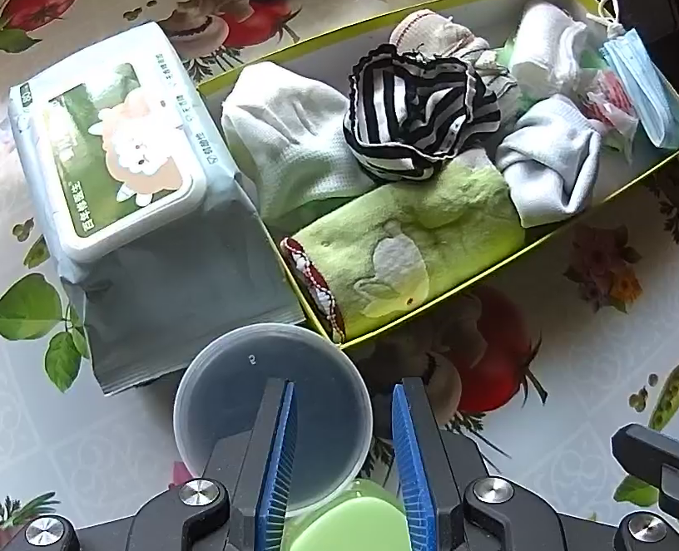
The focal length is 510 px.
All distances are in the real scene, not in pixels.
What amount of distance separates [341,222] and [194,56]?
6.39 inches

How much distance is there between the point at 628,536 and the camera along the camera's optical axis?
63 millimetres

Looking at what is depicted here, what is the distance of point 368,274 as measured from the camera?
0.708 ft

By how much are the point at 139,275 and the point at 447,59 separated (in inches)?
7.08

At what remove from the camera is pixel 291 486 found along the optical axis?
16.9 cm

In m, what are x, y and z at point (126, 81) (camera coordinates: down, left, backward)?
(-0.087, 0.096, -0.205)

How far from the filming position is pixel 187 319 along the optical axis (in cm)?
20.6

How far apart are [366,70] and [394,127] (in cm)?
3.5

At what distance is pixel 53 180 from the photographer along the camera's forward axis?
7.37 inches

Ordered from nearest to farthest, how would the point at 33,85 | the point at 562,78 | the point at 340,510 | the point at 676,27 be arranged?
1. the point at 340,510
2. the point at 33,85
3. the point at 562,78
4. the point at 676,27

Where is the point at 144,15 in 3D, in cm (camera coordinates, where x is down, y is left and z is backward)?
(-17.8, 13.4, -30.0)

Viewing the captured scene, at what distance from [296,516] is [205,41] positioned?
277 mm

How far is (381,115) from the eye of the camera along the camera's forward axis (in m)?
0.229

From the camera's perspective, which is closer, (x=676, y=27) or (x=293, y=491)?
(x=293, y=491)

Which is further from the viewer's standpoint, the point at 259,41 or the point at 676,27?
the point at 676,27

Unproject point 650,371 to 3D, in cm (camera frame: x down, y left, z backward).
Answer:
(5.6, -17.7, -25.0)

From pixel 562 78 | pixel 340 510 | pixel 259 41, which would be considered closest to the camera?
pixel 340 510

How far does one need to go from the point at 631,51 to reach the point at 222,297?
11.37 inches

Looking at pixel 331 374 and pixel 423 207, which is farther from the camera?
pixel 423 207

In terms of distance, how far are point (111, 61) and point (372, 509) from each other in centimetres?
22.4

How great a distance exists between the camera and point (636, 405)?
0.243m

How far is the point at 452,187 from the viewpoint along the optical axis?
8.95 inches

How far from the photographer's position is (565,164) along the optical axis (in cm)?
22.3
